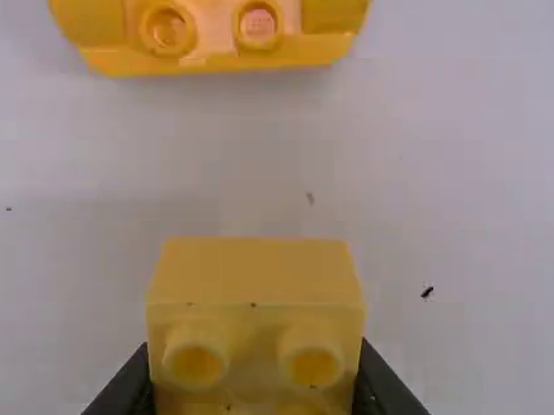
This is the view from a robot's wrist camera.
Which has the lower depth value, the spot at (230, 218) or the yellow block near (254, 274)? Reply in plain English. The yellow block near (254, 274), by the look of it.
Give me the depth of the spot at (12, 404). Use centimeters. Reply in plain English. Close to 12.8 cm.
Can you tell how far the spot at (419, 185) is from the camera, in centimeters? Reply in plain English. About 11.7 cm from the camera.
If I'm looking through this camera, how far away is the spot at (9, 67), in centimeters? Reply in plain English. About 10.8 cm from the camera.
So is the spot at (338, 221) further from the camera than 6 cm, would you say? Yes.
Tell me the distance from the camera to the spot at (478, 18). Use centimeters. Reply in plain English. That's 10.9 cm.
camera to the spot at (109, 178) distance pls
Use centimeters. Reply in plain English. Roughly 11.5 cm.
